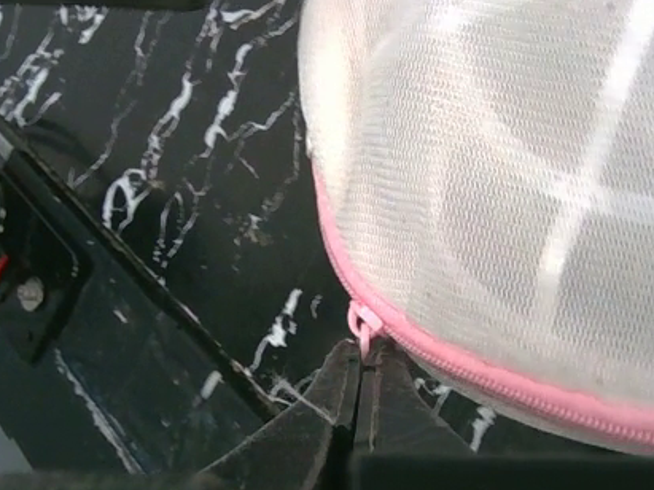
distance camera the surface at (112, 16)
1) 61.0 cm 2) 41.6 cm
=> 2) 41.6 cm
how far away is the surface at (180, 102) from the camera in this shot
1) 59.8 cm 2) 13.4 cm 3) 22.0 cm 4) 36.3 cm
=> 4) 36.3 cm
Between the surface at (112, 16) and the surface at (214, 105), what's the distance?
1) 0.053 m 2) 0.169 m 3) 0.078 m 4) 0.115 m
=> 4) 0.115 m
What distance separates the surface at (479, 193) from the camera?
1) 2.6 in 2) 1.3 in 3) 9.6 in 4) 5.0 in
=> 4) 5.0 in
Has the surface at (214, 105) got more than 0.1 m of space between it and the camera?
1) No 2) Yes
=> 2) Yes
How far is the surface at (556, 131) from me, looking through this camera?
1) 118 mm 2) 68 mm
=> 1) 118 mm
